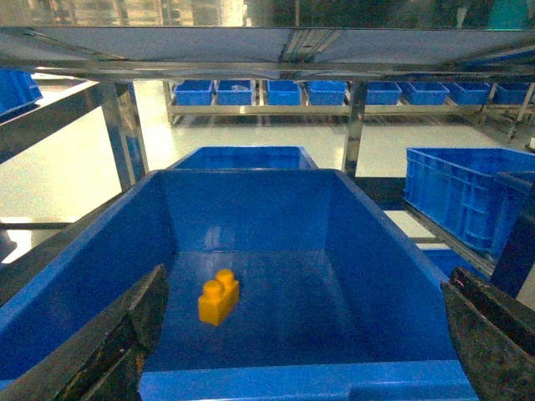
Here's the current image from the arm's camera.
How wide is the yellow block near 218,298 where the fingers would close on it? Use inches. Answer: 3.0in
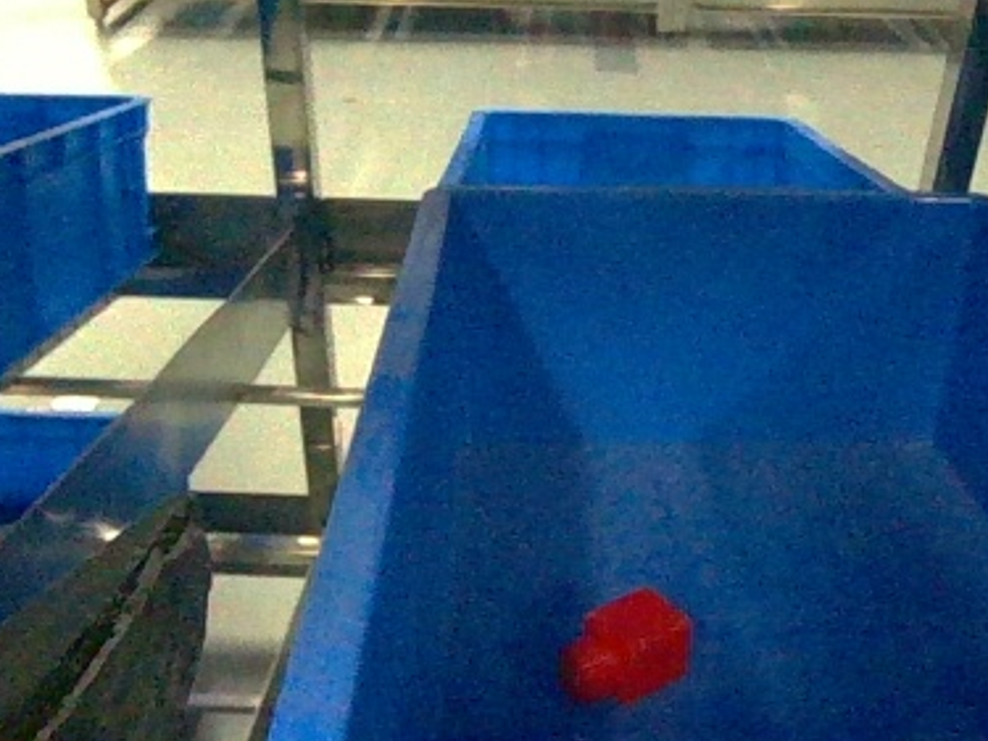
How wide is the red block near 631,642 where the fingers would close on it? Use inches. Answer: 1.7in
